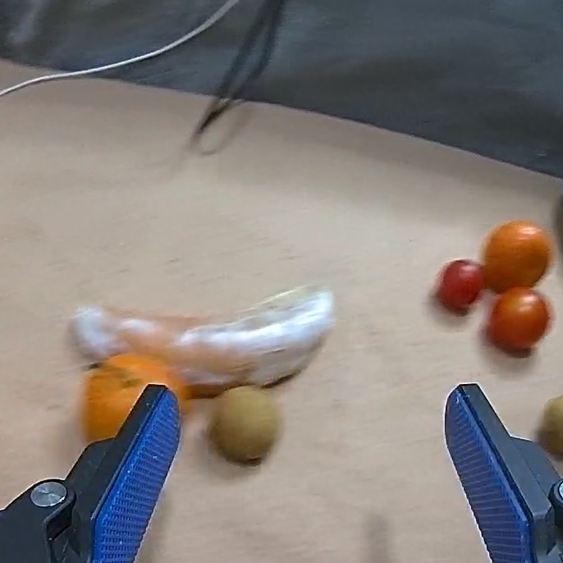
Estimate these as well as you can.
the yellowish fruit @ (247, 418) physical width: 0.024 meters.
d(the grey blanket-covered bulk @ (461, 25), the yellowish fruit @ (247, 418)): 0.297 meters.
